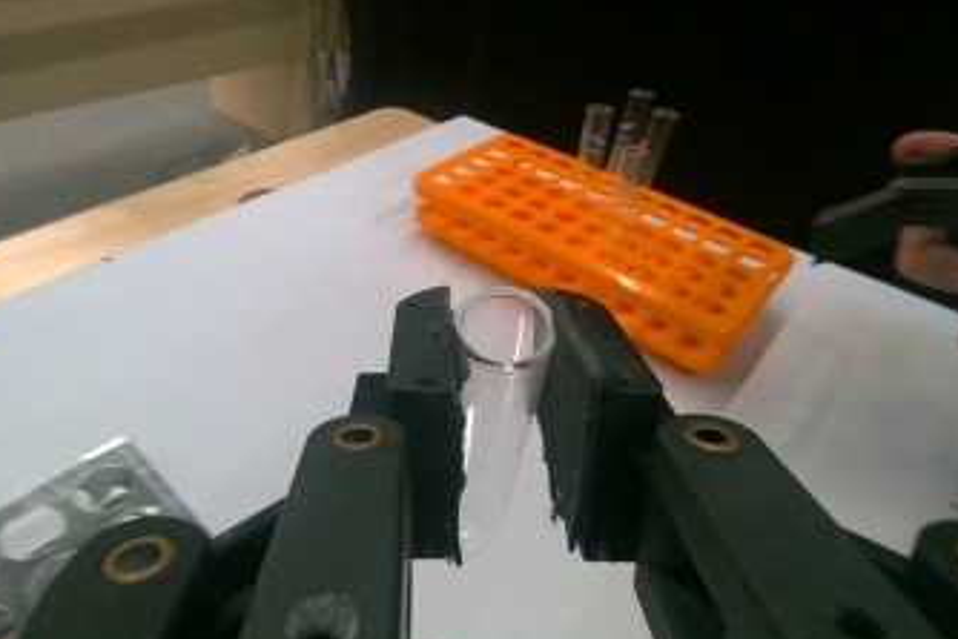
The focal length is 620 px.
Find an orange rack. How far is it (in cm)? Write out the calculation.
Position in the image: (532, 210)
Endpoints: (431, 166), (754, 315)
Size in the image = sqrt((754 - 431)^2 + (315 - 166)^2) = 356 px
True size: about 24.0 cm
Distance = focal length * true size / size in the image = 620 * 24.0 / 356 = 41.8 cm
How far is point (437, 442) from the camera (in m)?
0.081
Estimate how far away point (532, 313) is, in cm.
10.1
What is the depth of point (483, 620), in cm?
25.6
